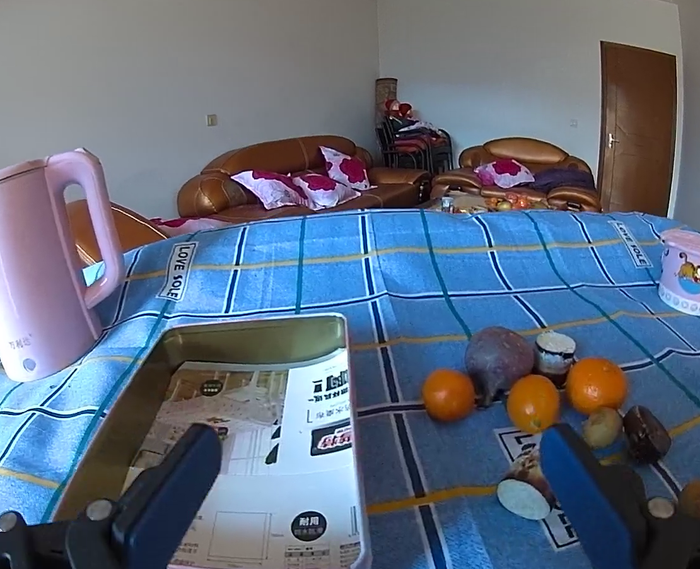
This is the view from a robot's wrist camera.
Query: What is the distance between the camera and the spot at (127,108)? Roughly is fine.
Result: 1.96 metres
Query: What's the camera's distance to the spot at (535,28)? Roughly is fine.
Result: 3.17 metres
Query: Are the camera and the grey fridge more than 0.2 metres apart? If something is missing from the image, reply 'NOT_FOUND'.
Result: NOT_FOUND
Query: Given the purple round fruit at pixel (498,357) and the spot at (633,169), return the one farther from the camera. If something is missing from the image, reply 'NOT_FOUND'.
Result: the spot at (633,169)
Query: the depth at the pink cartoon cup? Roughly is fine. If something is missing from the image, reply 'NOT_FOUND'.
Result: 0.31 metres
